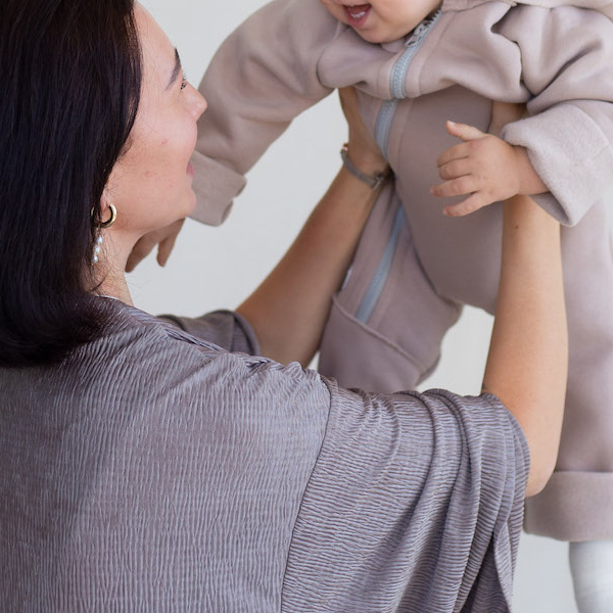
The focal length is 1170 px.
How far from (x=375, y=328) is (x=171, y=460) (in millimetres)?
490

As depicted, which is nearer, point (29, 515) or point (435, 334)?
point (29, 515)

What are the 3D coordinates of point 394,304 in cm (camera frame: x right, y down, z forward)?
(10, 0, 136)

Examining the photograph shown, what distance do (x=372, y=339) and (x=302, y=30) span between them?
14.2 inches

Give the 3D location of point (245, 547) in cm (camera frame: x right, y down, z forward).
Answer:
(-5, 19, 94)

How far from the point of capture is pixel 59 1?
931mm

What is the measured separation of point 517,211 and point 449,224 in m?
0.16

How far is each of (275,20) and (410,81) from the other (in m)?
0.21

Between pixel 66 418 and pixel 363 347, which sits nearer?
pixel 66 418

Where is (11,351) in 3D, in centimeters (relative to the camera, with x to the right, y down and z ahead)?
(-23, 4, 91)

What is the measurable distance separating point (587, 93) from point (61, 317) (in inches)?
21.7

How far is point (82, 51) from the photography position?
3.01 feet

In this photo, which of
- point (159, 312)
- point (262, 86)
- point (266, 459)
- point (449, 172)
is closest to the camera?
point (266, 459)

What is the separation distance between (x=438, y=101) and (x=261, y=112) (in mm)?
220

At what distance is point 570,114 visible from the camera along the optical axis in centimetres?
111

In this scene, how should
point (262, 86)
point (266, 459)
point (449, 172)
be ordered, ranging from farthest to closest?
point (262, 86) > point (449, 172) > point (266, 459)

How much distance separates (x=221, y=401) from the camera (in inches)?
36.2

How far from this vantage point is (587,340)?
1.27m

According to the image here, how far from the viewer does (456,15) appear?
3.93 ft

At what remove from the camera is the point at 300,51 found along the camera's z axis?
1.28 m

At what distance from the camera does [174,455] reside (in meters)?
0.92

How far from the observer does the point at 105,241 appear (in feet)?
3.53

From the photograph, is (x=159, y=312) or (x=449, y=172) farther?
(x=159, y=312)
